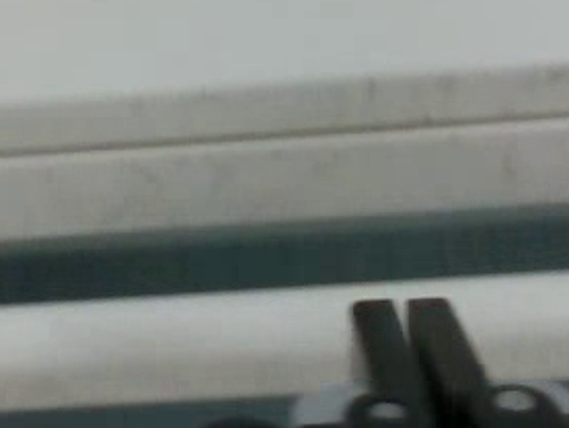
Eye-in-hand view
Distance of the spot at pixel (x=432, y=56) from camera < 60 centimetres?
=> yes
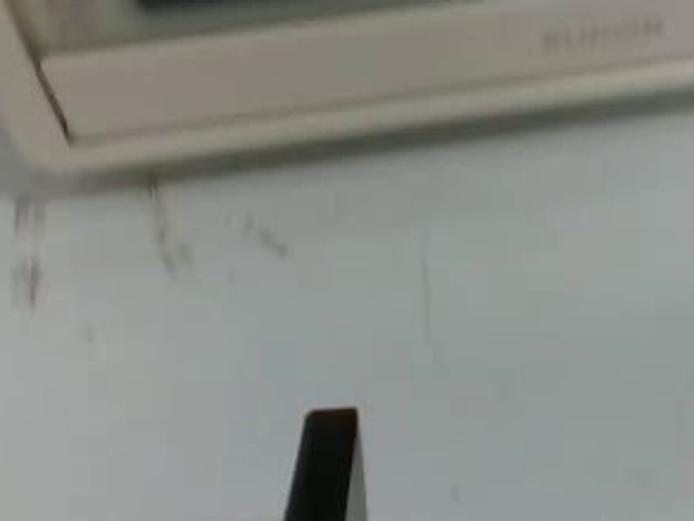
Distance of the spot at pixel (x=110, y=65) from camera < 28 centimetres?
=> no
